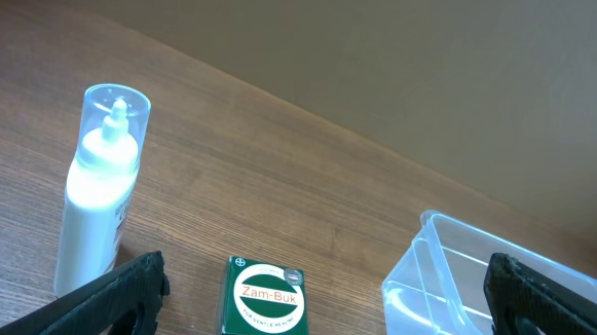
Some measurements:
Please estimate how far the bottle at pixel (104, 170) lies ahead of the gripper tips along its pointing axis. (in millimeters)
67 mm

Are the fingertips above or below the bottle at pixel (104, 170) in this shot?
below

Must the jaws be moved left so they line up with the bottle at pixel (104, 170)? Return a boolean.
true

